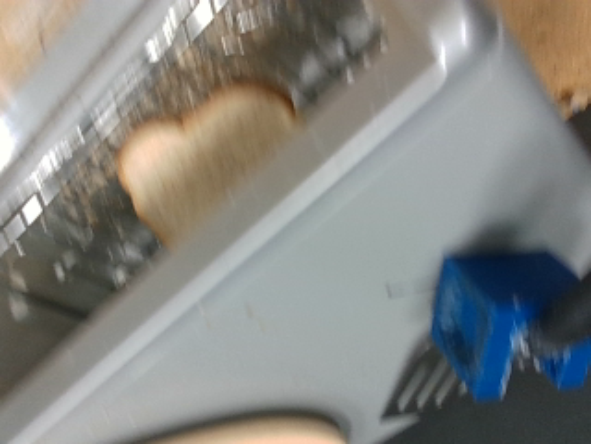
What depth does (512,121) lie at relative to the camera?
197 mm

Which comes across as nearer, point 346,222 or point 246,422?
point 346,222

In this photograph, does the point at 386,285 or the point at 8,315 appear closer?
the point at 386,285

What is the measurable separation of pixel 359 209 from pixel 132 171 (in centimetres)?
14.2

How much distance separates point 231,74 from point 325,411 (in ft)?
0.682

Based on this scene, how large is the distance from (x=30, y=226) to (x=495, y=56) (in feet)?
1.065

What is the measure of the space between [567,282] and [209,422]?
184mm

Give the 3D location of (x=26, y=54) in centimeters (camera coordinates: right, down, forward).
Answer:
(-16.1, -9.6, 33.0)

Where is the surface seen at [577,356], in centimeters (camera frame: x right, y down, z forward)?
(10.7, 5.3, 22.3)

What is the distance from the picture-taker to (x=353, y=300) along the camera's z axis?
0.811 ft

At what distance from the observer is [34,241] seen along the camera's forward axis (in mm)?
394

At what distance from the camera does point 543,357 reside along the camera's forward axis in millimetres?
211

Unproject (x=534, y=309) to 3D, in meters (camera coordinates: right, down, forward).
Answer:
(0.084, 0.033, 0.207)

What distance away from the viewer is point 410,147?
19.5cm

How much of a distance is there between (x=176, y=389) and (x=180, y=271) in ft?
0.221

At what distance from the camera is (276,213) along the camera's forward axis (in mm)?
208

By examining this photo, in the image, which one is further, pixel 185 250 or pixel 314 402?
pixel 314 402

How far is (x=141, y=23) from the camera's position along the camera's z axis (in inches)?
12.24

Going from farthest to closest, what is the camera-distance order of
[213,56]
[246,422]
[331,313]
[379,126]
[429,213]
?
1. [213,56]
2. [246,422]
3. [331,313]
4. [429,213]
5. [379,126]

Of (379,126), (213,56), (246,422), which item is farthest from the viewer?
(213,56)

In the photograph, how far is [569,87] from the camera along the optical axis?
51.8cm

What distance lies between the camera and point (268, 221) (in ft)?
0.687
